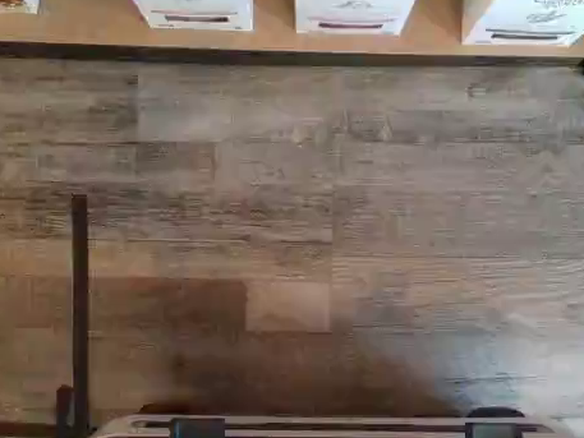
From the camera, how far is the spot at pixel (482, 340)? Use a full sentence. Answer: Seen from the camera, the spot at pixel (482, 340) lies at a depth of 95.7 cm.
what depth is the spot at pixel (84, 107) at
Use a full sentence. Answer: Along the camera's viewing axis, the spot at pixel (84, 107) is 97.7 cm out.
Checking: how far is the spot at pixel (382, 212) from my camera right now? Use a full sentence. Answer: The spot at pixel (382, 212) sits 96.5 cm from the camera.
